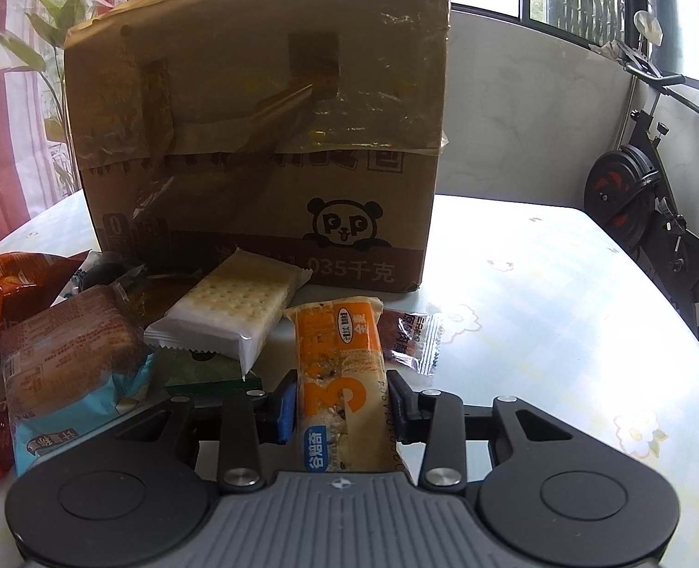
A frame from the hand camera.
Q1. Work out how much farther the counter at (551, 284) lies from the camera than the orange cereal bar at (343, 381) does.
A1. 14.0 centimeters

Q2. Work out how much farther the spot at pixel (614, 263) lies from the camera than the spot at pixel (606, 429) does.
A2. 15.5 centimeters

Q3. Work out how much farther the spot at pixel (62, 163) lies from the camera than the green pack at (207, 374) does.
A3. 34.3 centimeters

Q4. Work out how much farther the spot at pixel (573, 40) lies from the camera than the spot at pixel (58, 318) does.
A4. 93.7 centimeters

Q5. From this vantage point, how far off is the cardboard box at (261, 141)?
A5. 18.6 centimeters

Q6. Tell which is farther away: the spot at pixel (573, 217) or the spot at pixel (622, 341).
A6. the spot at pixel (573, 217)

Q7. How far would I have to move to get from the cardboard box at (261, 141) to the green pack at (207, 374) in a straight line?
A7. 13.3 centimeters

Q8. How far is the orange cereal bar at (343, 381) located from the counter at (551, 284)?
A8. 22.3 centimeters

